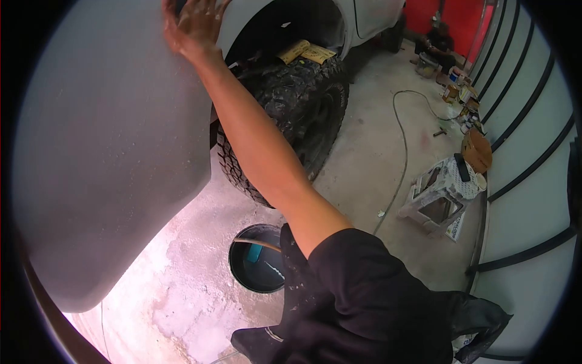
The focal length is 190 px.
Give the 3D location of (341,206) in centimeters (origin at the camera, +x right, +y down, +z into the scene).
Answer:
(30.1, 14.1, 122.3)

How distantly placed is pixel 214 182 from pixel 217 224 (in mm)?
323

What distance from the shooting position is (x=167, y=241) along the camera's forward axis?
1.133 meters

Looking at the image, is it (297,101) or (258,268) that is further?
(258,268)

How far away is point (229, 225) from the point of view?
46.35 inches

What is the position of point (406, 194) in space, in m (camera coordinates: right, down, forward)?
(0.821, 0.068, 1.214)

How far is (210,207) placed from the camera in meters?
1.238

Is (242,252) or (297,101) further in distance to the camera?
(242,252)

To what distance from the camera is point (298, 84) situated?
52.1cm

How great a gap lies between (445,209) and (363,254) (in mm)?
1426

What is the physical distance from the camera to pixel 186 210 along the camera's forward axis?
48.18 inches

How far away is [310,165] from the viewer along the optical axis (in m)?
1.129

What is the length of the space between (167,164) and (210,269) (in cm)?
98.3

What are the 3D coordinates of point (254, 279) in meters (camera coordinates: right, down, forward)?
(-0.226, 0.507, 0.903)

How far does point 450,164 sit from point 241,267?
4.135ft

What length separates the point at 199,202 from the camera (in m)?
1.260

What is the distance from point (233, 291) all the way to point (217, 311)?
0.198m

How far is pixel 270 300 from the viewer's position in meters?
0.969

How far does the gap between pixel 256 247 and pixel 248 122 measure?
2.629 feet

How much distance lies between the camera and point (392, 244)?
0.945 metres
